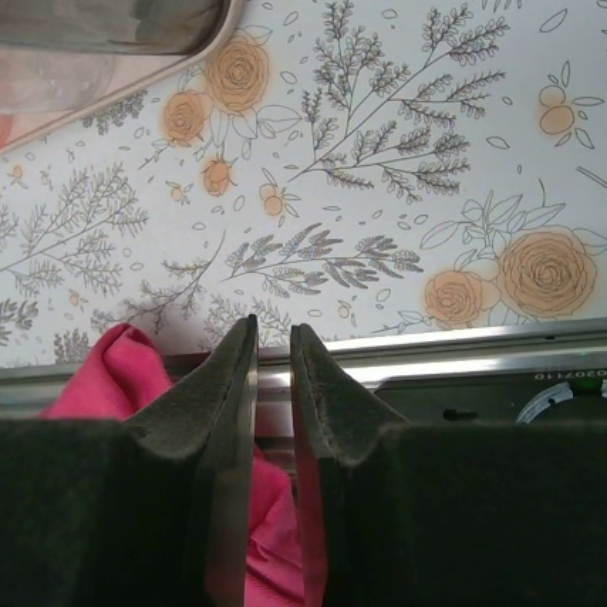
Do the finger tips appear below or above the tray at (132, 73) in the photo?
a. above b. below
b.
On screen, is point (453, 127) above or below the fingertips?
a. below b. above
b.
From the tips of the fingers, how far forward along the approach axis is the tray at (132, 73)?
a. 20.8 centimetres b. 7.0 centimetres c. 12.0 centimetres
a.
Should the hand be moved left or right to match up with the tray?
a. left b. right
a.
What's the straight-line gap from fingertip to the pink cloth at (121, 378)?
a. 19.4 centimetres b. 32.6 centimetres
a.
